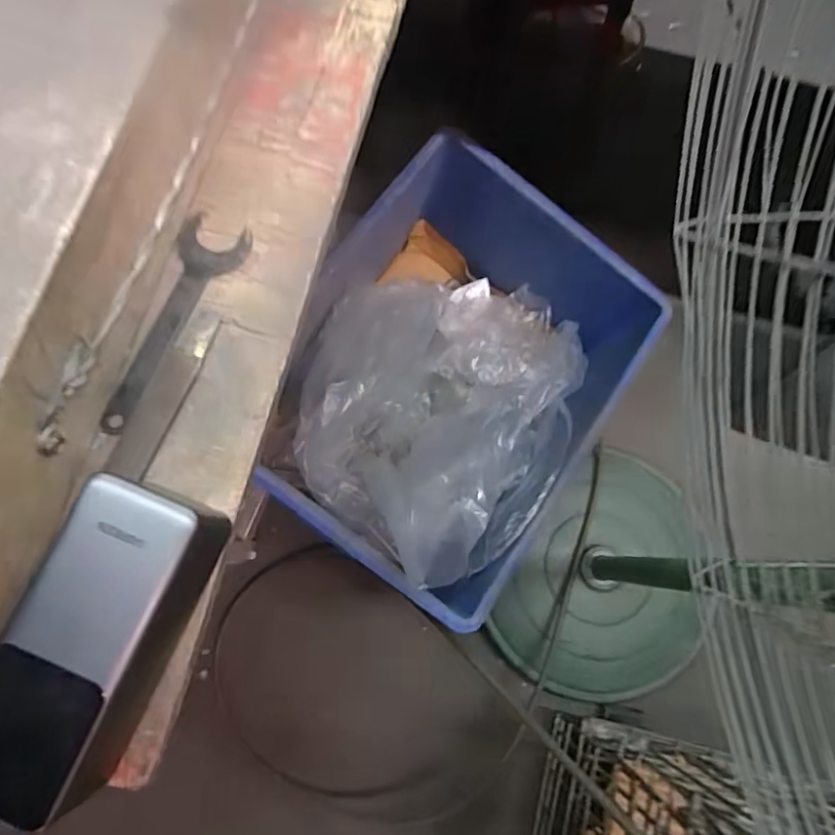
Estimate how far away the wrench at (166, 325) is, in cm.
30.0
